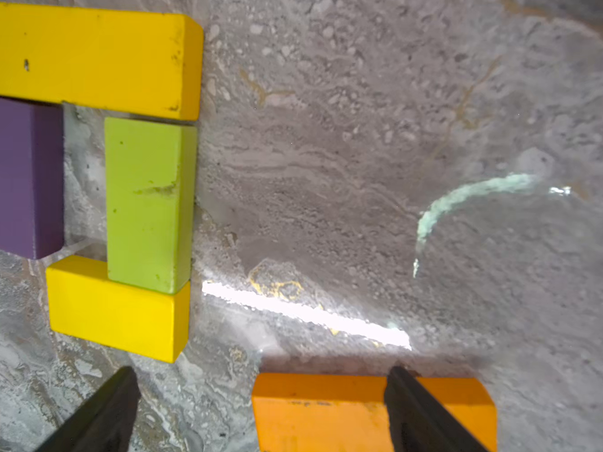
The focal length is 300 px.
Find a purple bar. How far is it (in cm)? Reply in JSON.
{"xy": [19, 127], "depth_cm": 11.5}
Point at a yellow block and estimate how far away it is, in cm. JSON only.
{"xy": [109, 59], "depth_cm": 10.1}
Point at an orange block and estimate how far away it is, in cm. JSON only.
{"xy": [321, 417], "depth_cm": 11.7}
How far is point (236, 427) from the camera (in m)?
0.146
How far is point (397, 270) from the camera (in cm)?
11.2
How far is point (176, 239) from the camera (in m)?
0.112
